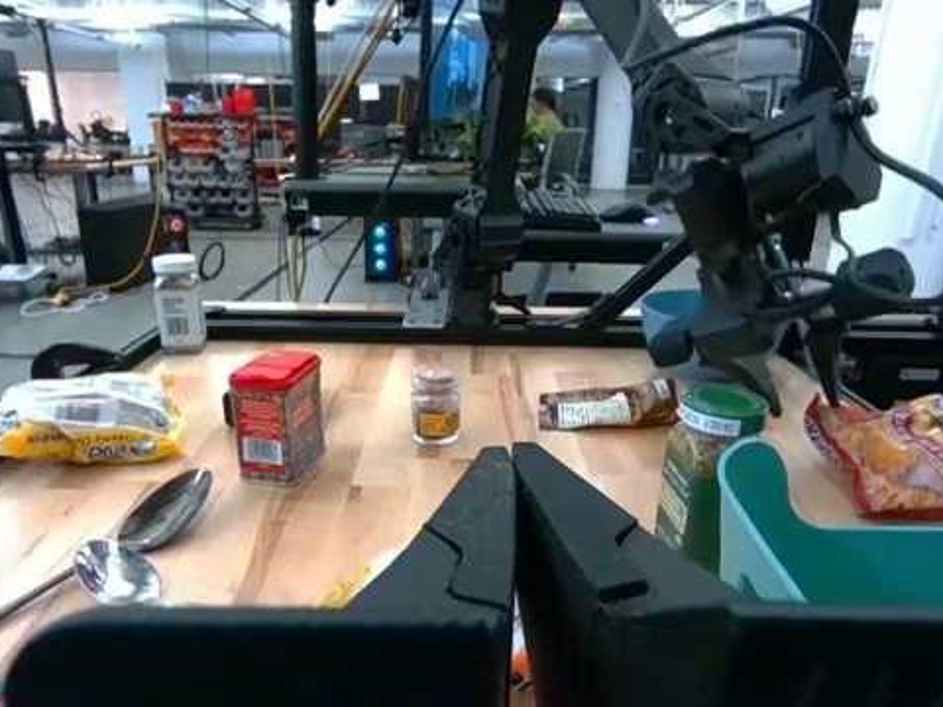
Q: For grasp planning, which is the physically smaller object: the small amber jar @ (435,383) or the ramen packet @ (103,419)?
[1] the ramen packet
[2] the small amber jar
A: [2]
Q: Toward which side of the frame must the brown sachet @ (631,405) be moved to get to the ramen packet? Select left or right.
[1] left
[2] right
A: [1]
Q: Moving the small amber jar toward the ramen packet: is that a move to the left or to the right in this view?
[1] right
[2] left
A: [2]
